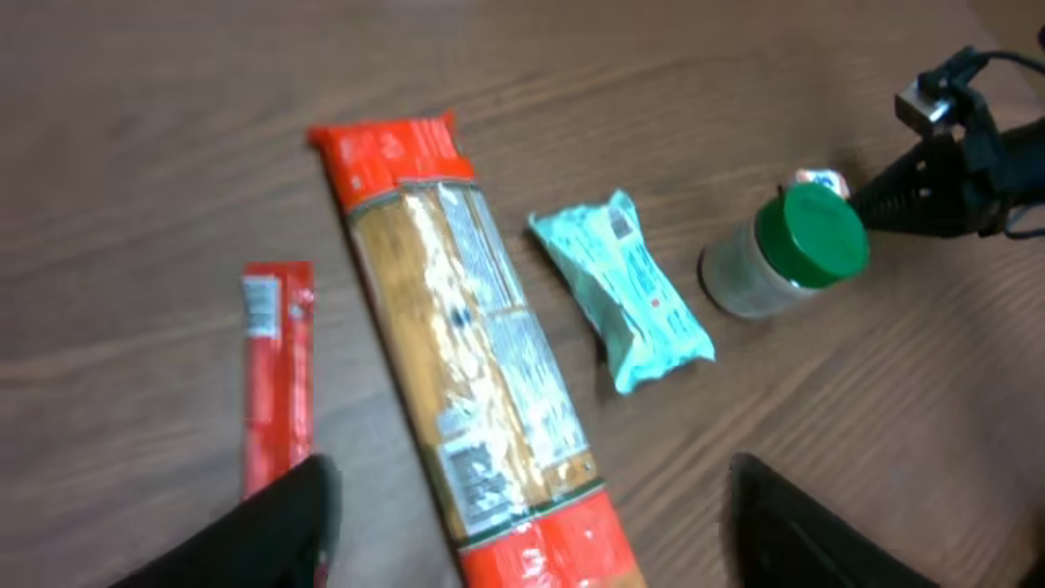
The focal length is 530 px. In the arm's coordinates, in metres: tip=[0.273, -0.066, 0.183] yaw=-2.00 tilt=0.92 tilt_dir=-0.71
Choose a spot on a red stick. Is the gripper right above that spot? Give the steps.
Red stick: at (276, 376)
Spot straight below the gripper: (391, 510)
Gap right in the image: about -0.062 m
Gap up in the image: about 0.059 m
Image right, in the arm's axes = (cos(yaw), sin(yaw)) = (cos(-2.00), sin(-2.00)) = (-0.416, -0.909)
Image up, in the arm's axes = (-sin(yaw), cos(yaw)) = (0.909, -0.416)
Move = gap right * image right + gap up * image up = -0.062 * (-0.416, -0.909) + 0.059 * (0.909, -0.416) = (0.079, 0.032) m
New position = tip + move = (0.273, -0.066) + (0.079, 0.032) = (0.352, -0.034) m
Distance to move = sqrt(0.079^2 + 0.032^2) = 0.085 m
Lined up (within 0.02 m)? 0.085 >= 0.02, so no
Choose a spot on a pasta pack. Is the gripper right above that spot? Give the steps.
Pasta pack: at (467, 376)
Spot straight below the gripper: (391, 510)
Gap right in the image: about 0.029 m
Gap up in the image: about 0.063 m
Image right, in the arm's axes = (cos(yaw), sin(yaw)) = (cos(-2.00), sin(-2.00)) = (-0.416, -0.909)
Image up, in the arm's axes = (-sin(yaw), cos(yaw)) = (0.909, -0.416)
Move = gap right * image right + gap up * image up = 0.029 * (-0.416, -0.909) + 0.063 * (0.909, -0.416) = (0.045, -0.053) m
New position = tip + move = (0.273, -0.066) + (0.045, -0.053) = (0.318, -0.119) m
Distance to move = sqrt(0.045^2 + (-0.053)^2) = 0.070 m
Lined up (within 0.02 m)? 0.070 >= 0.02, so no
